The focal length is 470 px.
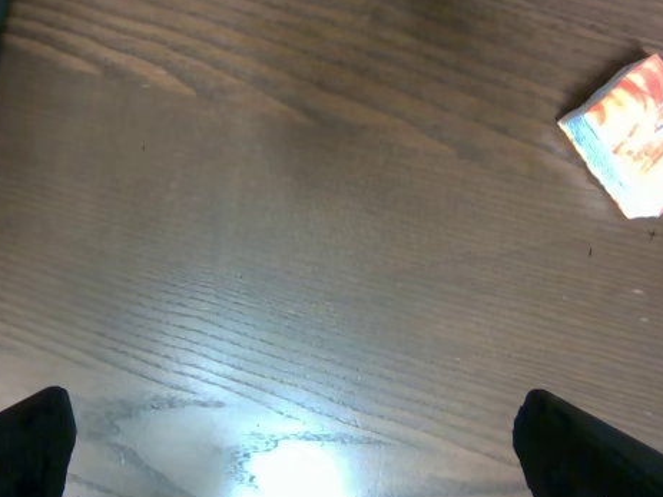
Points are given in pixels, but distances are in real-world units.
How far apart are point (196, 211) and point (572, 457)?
0.245 m

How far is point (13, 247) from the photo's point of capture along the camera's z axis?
0.911ft

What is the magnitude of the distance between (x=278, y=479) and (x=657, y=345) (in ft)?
0.835

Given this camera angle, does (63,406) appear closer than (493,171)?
Yes

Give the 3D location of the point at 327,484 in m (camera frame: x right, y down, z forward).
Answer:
(-0.003, 0.154, 0.301)

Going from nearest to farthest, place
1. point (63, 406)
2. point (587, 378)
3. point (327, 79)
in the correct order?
point (63, 406)
point (327, 79)
point (587, 378)

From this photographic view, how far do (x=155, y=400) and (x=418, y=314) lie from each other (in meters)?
0.177

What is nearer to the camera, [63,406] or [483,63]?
[63,406]

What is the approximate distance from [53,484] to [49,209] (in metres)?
0.240

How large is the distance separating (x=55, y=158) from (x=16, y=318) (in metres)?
0.106

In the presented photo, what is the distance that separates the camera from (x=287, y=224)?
0.944 ft

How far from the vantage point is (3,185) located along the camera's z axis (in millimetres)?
275

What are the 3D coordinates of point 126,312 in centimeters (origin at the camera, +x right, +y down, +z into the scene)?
(-13.1, 4.1, 28.5)

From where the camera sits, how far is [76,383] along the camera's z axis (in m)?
0.287

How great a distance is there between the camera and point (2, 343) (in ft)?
0.924

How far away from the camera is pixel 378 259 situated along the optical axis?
293 mm

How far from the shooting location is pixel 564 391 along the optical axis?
30.6cm

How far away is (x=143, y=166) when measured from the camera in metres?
0.279

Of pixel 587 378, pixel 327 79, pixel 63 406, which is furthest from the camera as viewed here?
pixel 587 378

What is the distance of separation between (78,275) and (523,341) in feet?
0.933

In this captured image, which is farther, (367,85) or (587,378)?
(587,378)

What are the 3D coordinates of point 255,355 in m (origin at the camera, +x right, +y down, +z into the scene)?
(-0.049, 0.068, 0.292)

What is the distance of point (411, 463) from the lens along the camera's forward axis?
0.303 m
